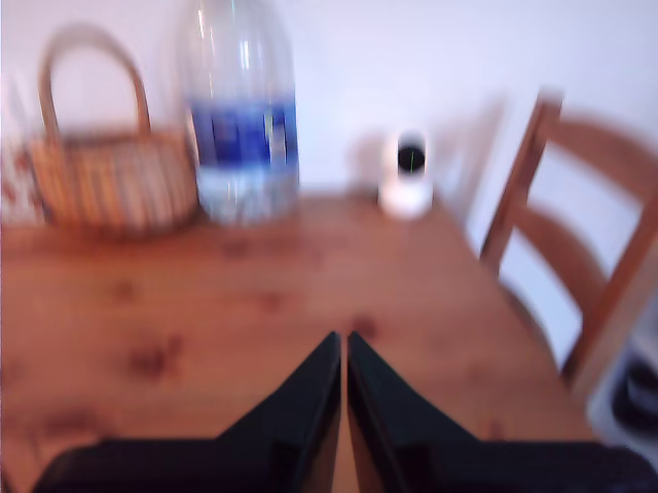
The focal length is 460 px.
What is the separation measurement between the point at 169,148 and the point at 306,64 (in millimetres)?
238

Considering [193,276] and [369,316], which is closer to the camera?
[369,316]

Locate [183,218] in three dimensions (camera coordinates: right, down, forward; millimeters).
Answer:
(-222, -45, 677)

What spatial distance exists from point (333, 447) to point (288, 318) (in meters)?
0.355

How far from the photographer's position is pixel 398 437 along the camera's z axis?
79mm

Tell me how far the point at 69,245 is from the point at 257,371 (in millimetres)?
376

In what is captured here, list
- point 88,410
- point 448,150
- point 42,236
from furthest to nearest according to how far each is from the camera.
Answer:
point 448,150, point 42,236, point 88,410

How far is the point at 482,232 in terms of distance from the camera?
33.58 inches

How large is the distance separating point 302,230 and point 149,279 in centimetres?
21.5

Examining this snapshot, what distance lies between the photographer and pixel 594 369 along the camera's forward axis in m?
0.491

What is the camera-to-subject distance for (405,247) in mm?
609

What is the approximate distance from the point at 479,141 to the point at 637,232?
0.371 meters

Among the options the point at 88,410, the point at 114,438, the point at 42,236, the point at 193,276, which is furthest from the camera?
the point at 42,236

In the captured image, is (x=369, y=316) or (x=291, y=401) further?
(x=369, y=316)

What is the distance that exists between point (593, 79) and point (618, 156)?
28.1 cm

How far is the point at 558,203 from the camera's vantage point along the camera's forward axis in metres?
0.779

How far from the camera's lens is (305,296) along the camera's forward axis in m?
0.504

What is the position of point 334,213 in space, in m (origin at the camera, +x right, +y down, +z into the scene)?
(-0.002, -0.056, 0.715)

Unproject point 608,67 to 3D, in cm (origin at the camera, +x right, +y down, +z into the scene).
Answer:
(41.4, -27.7, 70.9)

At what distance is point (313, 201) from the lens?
0.755m

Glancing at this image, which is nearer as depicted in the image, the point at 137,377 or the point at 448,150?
the point at 137,377

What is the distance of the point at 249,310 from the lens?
0.481 meters

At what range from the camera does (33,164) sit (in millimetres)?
616
